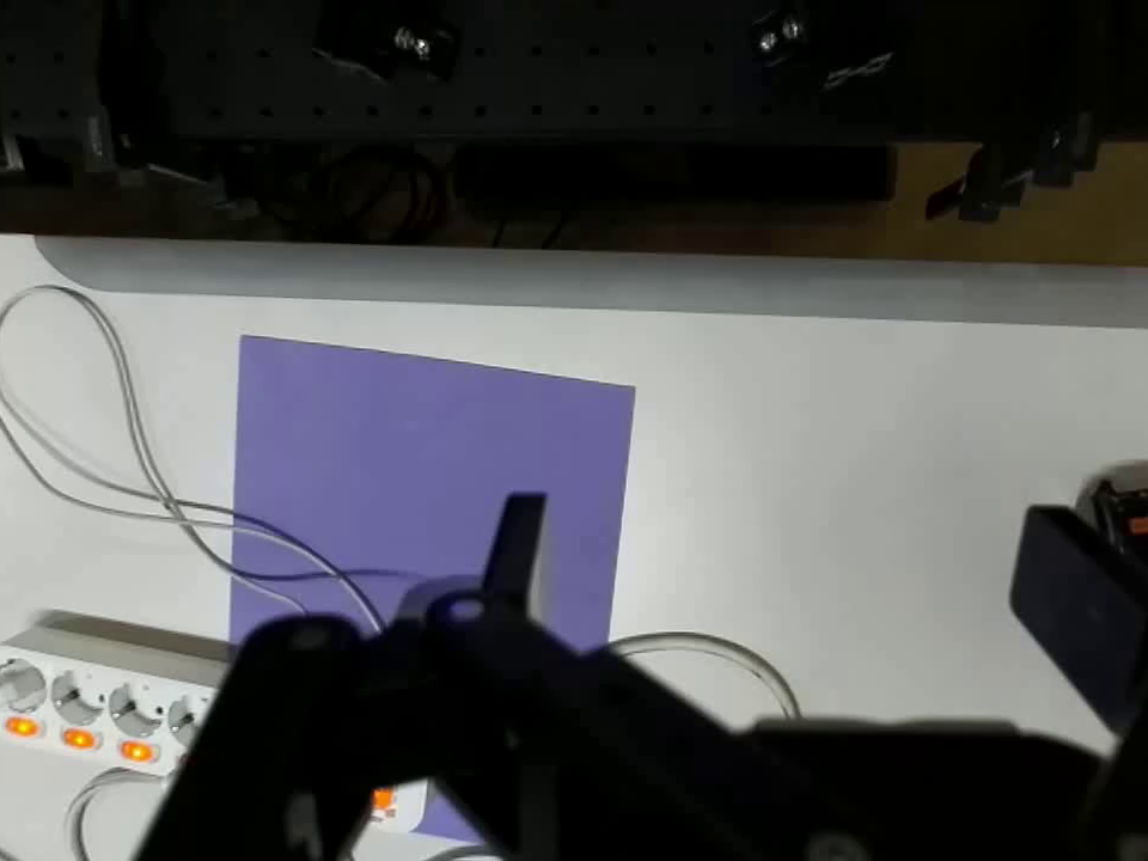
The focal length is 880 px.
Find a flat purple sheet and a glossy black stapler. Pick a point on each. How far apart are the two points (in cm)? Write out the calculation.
Flat purple sheet: pixel (427, 444), depth ≈ 56.8 cm
Glossy black stapler: pixel (1145, 525), depth ≈ 48.4 cm
Gap across the image ≈ 41.6 cm
Depth gap = 56.8 - 48.4 = 8.4 cm
Total distance = sqrt(gap across the image^2 + depth gap^2) = sqrt(41.6^2 + 8.4^2) = 42.4 cm
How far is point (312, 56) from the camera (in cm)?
49.3
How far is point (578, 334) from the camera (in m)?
0.548
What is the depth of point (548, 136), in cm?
48.9
